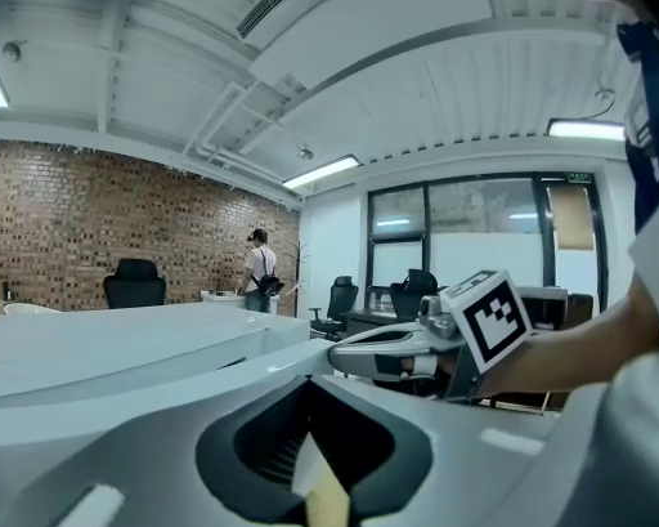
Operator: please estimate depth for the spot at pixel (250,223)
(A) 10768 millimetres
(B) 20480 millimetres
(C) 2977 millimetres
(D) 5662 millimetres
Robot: C
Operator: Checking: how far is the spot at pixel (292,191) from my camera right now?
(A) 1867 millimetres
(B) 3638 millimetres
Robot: B
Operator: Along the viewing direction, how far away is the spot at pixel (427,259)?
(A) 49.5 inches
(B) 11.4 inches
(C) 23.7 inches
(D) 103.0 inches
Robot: D
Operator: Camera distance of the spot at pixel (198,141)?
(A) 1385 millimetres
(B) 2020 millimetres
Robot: B
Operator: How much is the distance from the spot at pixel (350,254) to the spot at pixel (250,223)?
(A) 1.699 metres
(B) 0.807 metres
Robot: A
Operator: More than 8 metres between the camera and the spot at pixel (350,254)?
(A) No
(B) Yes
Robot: A
